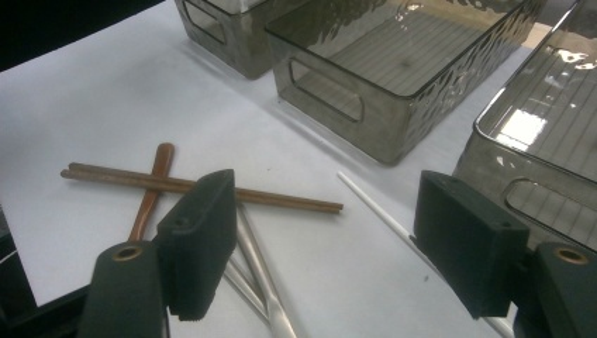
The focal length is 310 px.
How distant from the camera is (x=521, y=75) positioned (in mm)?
222

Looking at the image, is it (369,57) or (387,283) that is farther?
(369,57)

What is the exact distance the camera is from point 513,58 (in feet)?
1.07

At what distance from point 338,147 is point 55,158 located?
0.930 feet

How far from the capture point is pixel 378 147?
250mm

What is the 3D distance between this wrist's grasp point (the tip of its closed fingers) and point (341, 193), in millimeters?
140

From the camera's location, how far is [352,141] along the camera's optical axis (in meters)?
0.27

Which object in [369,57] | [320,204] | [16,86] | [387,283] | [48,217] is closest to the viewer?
[387,283]

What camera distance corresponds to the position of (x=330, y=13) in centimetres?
31.7

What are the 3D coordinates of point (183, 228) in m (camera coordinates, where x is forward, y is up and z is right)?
(0.068, -0.013, -0.026)

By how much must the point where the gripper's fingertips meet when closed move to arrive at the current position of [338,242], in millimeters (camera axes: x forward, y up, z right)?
(112, -45, 21)

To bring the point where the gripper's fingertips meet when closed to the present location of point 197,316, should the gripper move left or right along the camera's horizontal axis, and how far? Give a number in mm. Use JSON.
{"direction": "left", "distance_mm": 33}

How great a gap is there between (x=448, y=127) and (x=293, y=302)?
0.673 feet

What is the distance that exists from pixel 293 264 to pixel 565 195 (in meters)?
0.17

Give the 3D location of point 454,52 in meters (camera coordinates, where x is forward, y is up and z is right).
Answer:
(0.342, 0.132, 0.176)

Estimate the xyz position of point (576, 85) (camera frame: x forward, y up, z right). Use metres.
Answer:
(0.295, 0.083, 0.271)

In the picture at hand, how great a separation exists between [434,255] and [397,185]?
0.16 m

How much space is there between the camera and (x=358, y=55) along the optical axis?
354 mm

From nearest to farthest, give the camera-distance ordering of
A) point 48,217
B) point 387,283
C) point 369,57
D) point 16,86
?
1. point 387,283
2. point 48,217
3. point 369,57
4. point 16,86

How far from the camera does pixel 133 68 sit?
1.274 ft

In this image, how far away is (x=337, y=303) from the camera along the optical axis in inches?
7.86

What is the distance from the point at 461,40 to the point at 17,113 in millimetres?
527

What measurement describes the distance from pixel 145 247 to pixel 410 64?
1.115 feet

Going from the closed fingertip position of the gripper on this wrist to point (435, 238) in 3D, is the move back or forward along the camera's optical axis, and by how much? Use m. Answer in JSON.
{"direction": "back", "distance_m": 0.023}

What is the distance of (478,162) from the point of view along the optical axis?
18.8cm

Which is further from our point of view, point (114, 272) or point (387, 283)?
point (387, 283)

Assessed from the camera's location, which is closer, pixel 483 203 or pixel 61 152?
pixel 483 203
